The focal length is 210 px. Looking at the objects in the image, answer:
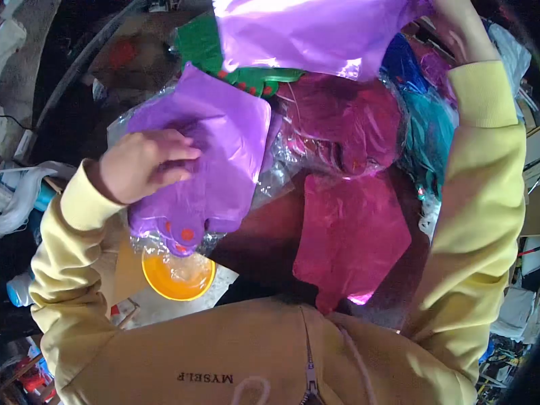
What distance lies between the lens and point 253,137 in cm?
25.5

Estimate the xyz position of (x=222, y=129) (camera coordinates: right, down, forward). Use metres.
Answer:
(-0.065, -0.102, 0.269)

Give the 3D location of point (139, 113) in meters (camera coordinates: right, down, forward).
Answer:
(-0.222, -0.155, 0.280)

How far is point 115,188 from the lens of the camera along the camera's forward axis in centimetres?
14.8

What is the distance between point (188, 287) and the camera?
0.66 m

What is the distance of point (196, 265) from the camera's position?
71.7 centimetres

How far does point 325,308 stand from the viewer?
31.0 centimetres

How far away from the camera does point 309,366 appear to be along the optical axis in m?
0.14

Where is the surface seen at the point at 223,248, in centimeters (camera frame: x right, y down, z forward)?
(-7.1, 7.1, 31.1)

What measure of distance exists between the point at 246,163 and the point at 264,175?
43mm

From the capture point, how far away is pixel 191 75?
251 millimetres

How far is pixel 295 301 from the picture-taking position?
307 millimetres

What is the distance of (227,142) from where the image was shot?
270mm
